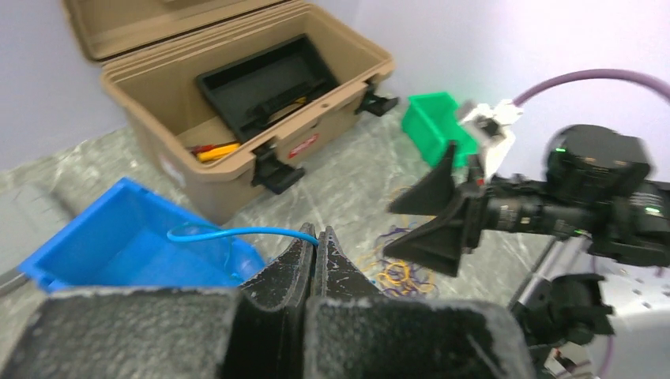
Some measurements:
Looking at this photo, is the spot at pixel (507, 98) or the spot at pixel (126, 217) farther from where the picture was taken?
spot at pixel (507, 98)
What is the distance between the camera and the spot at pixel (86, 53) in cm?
45
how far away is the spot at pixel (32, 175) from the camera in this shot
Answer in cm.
54
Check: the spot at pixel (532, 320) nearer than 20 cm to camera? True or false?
false
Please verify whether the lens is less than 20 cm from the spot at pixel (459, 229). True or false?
false
